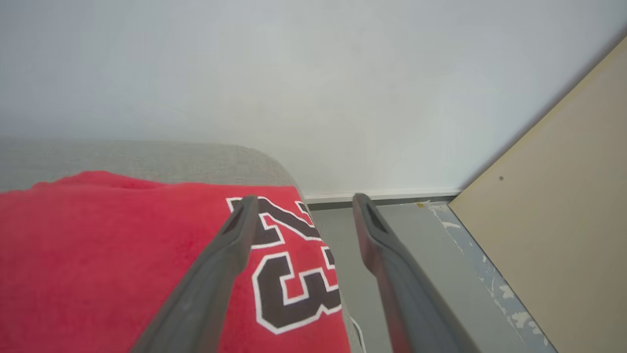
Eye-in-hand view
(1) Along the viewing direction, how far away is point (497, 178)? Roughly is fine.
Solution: 73 centimetres
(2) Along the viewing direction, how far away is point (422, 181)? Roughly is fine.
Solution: 70 centimetres
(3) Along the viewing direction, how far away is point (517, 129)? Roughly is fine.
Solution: 64 centimetres
